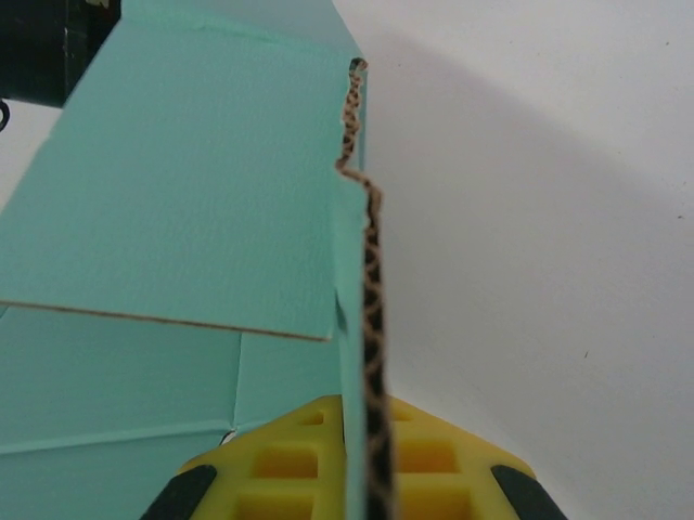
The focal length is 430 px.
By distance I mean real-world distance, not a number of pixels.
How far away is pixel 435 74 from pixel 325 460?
0.252 m

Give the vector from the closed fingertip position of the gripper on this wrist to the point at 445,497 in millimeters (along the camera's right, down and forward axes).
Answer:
(12, -2, -35)

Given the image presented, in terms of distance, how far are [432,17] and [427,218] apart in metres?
0.156

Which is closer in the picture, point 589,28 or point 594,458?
point 594,458

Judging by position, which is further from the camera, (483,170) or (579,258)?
(483,170)

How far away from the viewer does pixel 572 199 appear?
20.9 cm

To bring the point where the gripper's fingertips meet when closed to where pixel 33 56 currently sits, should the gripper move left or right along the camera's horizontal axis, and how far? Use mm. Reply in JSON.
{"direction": "left", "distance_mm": 102}

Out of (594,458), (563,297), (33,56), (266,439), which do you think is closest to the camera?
(266,439)

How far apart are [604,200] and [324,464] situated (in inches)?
7.84

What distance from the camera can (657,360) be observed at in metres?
0.172

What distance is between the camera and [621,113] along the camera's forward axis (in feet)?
0.733

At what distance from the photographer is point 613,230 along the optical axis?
7.81 inches

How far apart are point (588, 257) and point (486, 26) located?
0.554 feet

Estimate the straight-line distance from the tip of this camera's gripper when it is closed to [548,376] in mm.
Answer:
120

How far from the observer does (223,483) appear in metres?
0.059

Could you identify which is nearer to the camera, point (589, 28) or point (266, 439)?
point (266, 439)

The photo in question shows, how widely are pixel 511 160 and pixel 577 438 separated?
13.7cm

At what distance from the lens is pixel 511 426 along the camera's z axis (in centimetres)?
17.4

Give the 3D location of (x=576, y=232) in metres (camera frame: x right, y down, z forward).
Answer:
(0.109, -0.013, 0.202)

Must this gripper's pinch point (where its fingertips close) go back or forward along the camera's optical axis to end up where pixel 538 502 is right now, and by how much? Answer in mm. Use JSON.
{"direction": "back", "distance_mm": 39}

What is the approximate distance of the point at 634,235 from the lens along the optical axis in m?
0.195

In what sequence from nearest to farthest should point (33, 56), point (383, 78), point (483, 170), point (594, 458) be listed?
point (33, 56)
point (594, 458)
point (483, 170)
point (383, 78)

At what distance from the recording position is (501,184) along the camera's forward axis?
22.1cm

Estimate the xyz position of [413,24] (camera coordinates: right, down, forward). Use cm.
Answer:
(4.4, -16.0, 28.6)

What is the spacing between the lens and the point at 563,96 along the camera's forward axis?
236 mm

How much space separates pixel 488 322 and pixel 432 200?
7.1cm

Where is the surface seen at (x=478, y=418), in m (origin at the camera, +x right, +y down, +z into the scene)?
(0.054, 0.067, 0.177)
